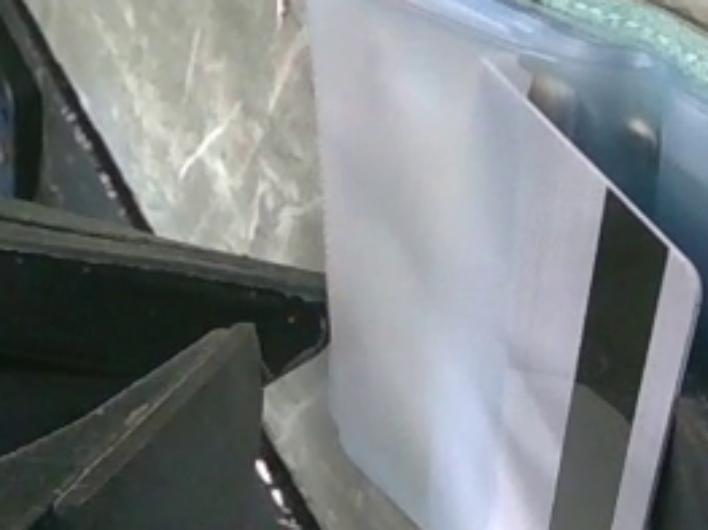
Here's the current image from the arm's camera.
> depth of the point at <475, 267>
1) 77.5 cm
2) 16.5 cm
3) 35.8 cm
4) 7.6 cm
2
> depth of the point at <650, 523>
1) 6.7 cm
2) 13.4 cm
2
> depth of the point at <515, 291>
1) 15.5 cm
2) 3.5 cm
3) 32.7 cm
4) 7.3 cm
1
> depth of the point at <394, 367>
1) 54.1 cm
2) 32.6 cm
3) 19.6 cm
3
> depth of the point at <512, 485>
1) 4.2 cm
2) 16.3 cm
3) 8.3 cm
2
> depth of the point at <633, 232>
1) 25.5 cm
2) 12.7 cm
2
